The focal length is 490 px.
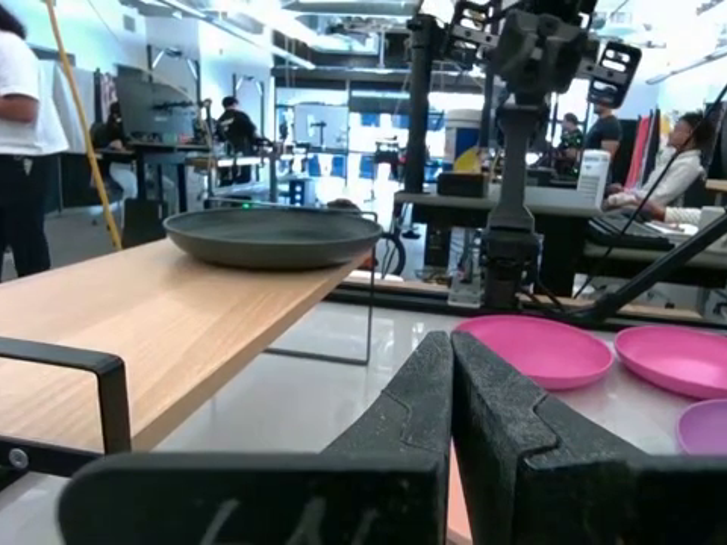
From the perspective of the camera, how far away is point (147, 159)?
4026mm

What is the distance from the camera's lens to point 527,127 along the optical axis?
2.336 feet

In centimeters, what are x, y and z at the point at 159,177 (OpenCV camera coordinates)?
(-164.9, -77.1, 413.6)

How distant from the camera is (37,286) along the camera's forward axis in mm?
341

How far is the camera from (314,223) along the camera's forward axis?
519 millimetres

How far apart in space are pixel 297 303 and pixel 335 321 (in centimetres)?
38.5

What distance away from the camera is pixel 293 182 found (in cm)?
468.9

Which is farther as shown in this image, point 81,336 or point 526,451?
point 81,336

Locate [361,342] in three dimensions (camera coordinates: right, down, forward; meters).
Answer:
(-0.002, 0.093, 0.648)

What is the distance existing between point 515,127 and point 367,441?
2.408 feet

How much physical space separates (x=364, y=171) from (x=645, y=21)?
300.2 cm

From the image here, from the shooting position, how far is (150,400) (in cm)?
21.0

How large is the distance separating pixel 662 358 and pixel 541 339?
0.520 feet

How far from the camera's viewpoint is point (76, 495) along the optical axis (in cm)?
3.6

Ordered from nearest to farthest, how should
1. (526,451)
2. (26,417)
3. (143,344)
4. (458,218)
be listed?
(526,451), (26,417), (143,344), (458,218)

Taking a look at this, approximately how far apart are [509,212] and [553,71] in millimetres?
321

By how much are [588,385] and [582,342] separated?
8.8 centimetres

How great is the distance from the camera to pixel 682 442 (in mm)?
425

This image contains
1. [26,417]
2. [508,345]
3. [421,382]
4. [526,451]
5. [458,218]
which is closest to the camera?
[526,451]

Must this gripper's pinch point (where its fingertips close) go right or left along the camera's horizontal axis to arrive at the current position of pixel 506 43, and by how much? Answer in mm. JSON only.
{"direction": "right", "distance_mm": 116}

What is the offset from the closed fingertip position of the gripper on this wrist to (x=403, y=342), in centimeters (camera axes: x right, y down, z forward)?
(3.5, 7.4, 54.3)

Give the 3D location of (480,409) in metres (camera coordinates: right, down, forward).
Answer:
(0.018, 0.021, 0.074)

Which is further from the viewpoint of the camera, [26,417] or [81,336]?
[81,336]

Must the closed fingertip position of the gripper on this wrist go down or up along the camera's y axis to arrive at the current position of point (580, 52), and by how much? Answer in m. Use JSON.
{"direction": "up", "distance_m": 0.224}

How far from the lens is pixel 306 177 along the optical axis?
4661 mm

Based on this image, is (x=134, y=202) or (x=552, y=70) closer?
(x=552, y=70)

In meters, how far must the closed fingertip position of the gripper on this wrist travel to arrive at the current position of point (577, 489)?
0.066
